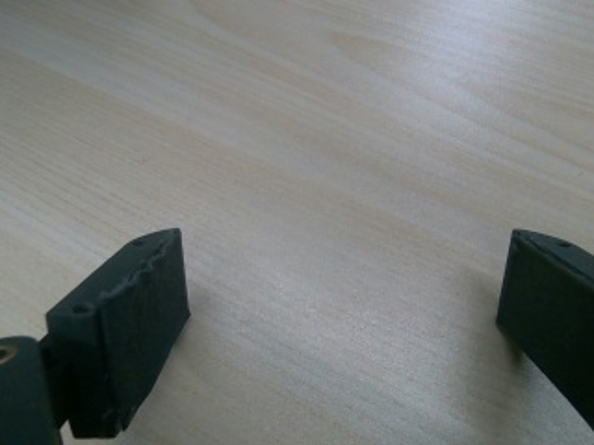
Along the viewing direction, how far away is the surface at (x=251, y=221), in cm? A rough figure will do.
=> 12 centimetres
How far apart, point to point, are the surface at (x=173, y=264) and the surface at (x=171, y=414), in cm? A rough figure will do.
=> 4 centimetres
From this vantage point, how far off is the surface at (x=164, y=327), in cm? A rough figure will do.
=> 8 centimetres
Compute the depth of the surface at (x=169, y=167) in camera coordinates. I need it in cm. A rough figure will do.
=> 13 centimetres
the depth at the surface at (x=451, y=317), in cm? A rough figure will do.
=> 10 centimetres
